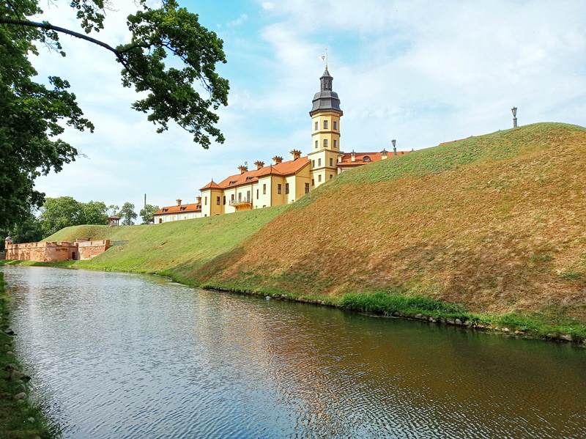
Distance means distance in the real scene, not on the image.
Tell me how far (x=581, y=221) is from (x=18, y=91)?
84.1 ft

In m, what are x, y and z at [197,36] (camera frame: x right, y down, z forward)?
(-2.45, -4.69, 9.24)

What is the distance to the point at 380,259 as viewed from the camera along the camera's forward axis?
24.2 m

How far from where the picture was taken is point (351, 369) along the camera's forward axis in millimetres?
9500

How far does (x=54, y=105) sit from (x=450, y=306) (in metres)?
16.9

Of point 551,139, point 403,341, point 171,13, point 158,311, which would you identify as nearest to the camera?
point 171,13

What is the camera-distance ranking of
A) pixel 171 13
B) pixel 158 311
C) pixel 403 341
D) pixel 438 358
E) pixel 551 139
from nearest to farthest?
pixel 171 13 < pixel 438 358 < pixel 403 341 < pixel 158 311 < pixel 551 139

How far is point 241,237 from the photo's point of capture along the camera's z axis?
47500mm

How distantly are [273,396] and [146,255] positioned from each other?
55839 millimetres

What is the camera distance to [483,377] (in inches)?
353

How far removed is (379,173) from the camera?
42656 mm

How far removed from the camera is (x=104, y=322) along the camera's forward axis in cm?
1569

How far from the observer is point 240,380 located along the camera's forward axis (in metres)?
8.77

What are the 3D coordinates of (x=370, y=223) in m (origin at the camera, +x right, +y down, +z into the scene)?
(6.67, 0.38, 31.11)

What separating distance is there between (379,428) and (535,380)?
194 inches

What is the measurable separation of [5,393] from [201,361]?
14.8 ft

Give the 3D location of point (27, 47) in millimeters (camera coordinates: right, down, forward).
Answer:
(-9843, -6381, 13367)

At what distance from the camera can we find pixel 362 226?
3130cm

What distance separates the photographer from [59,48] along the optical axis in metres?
11.0

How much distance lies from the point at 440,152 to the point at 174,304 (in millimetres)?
33427

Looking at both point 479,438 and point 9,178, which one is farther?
point 9,178

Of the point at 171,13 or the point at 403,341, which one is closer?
the point at 171,13

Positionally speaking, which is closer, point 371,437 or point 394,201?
point 371,437
